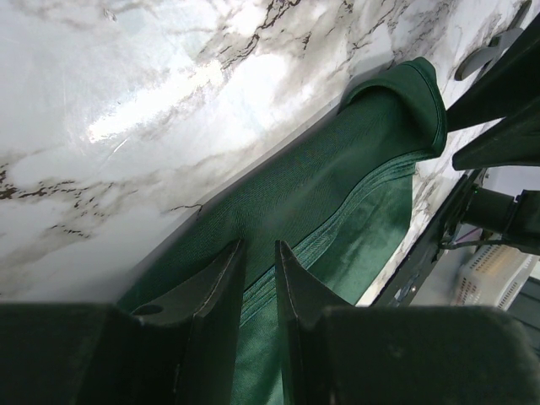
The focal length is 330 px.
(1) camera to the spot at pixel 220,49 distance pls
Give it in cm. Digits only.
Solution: 11.2
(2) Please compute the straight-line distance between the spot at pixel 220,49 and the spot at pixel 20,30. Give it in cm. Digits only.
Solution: 5.7
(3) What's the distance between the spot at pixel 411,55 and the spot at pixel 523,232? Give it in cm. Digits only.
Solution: 37.7
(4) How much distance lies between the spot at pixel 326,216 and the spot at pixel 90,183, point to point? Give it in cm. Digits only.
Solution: 12.7
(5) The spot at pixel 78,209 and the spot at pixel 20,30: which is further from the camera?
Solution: spot at pixel 78,209
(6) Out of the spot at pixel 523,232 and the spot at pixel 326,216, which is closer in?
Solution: spot at pixel 326,216
